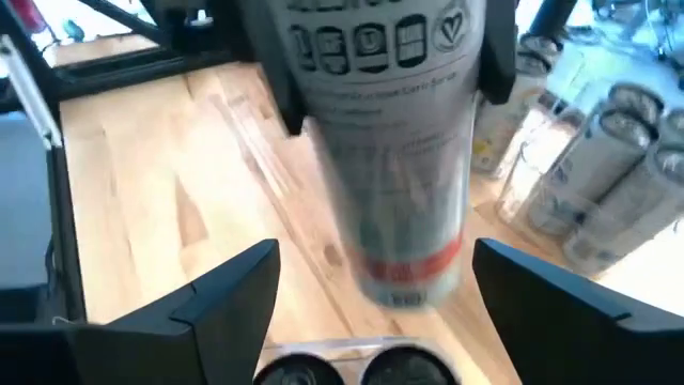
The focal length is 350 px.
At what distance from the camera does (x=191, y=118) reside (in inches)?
21.23

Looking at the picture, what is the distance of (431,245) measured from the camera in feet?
0.416

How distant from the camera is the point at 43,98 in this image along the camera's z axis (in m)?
0.494

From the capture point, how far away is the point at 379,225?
11.7 cm

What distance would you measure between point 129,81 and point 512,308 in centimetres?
67.8

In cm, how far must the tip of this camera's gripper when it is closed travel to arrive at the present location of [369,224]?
1.3

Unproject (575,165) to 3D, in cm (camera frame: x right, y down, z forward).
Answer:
(23.4, -2.8, 35.6)

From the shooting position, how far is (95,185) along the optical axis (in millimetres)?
448

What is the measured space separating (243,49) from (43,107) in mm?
561

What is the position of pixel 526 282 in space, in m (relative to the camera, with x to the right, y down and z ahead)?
(0.040, 0.021, 0.079)

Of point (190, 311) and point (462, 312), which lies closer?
point (190, 311)

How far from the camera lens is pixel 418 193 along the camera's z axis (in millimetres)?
107

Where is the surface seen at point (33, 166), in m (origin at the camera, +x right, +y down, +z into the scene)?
(-0.429, -0.035, 0.463)

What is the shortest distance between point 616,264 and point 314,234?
37.1 centimetres

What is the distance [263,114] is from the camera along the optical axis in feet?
1.814

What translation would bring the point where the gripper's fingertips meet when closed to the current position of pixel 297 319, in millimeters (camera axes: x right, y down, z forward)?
(-65, 113, 249)

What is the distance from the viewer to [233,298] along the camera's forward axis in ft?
0.235

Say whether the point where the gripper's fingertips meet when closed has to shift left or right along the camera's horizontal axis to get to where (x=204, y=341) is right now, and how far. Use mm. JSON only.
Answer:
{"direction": "left", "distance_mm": 36}

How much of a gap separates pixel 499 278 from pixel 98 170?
1.756ft

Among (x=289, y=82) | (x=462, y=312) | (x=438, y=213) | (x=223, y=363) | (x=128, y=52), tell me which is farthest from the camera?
(x=128, y=52)

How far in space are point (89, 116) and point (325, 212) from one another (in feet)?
1.340

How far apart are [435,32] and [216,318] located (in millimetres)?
75

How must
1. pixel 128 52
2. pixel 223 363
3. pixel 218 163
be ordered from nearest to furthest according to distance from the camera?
pixel 223 363
pixel 218 163
pixel 128 52

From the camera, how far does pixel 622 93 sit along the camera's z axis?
36.6cm

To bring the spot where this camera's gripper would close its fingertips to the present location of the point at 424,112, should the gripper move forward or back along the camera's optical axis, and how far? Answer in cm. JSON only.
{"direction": "back", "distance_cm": 2.0}

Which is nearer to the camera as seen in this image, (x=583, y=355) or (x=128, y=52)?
(x=583, y=355)

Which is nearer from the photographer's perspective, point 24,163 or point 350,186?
point 350,186
